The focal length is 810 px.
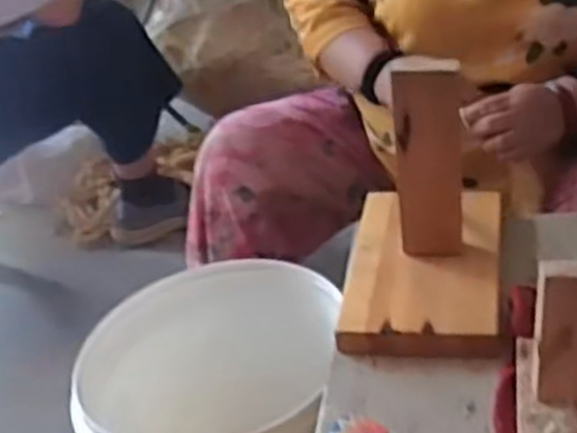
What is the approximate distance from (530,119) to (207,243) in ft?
1.462

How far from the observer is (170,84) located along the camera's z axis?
155.5 centimetres

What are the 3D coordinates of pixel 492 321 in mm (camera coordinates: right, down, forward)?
(170, 88, 656)

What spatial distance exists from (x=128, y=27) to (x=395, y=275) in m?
0.922

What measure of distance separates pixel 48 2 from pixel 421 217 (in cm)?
86.8

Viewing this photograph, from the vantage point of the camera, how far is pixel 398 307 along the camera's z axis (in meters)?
0.695

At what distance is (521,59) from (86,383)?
0.588 m

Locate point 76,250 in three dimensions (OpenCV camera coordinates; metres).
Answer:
(-0.381, 0.063, 1.642)

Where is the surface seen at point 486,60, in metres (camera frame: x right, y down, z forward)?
(0.239, -0.188, 0.951)

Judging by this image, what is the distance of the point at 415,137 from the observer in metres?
0.676

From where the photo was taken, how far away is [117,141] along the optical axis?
153.3 cm

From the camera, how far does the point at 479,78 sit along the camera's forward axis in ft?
3.155

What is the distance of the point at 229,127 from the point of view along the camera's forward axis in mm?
1054

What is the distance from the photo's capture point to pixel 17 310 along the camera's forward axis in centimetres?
148.0

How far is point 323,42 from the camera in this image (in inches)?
40.54

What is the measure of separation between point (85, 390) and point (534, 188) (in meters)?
0.518

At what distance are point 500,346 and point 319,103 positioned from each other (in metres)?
0.540

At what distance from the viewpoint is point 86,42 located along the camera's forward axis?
1433 millimetres
